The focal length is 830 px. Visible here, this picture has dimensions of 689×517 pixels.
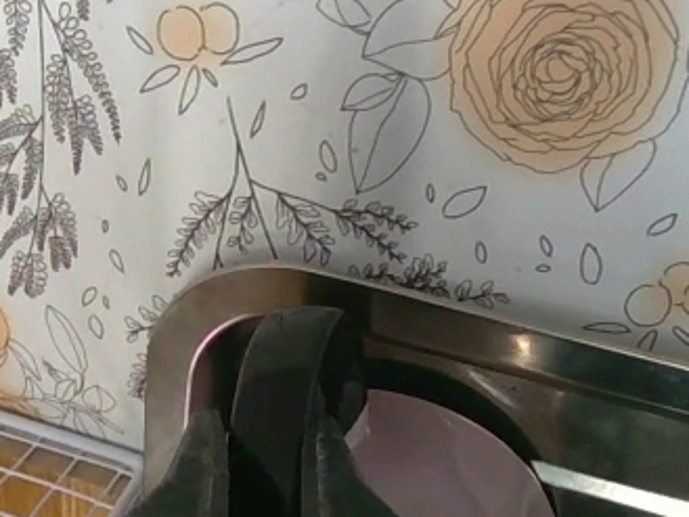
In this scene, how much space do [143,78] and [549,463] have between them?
12.3 cm

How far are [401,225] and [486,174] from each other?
20mm

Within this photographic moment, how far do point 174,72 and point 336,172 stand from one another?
3.9cm

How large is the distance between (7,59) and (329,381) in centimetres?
10.1

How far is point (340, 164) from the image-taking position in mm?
169

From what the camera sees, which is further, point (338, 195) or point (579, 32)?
point (338, 195)

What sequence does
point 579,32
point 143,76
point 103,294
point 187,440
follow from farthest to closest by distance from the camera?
point 103,294 > point 143,76 > point 579,32 > point 187,440

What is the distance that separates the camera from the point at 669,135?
15.3 cm

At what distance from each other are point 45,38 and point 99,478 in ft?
0.367

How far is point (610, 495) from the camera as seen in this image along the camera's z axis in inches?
7.39

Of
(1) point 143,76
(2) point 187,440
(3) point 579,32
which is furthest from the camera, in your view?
(1) point 143,76

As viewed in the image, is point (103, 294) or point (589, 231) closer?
point (589, 231)

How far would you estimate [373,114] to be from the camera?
0.536 feet

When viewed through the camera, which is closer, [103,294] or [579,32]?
[579,32]

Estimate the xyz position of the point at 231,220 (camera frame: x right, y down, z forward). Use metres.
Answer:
(-0.025, -0.008, 0.181)

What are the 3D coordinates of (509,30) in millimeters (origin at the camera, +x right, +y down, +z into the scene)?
(29, -40, 151)

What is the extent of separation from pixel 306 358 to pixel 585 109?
0.068 m

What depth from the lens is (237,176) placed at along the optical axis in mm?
176

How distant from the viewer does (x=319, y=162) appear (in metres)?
0.170

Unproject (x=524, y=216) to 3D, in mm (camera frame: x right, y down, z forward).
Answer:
(35, -8, 165)

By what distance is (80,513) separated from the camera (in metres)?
0.216

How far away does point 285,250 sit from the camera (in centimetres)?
18.0

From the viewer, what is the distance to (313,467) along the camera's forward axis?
113mm
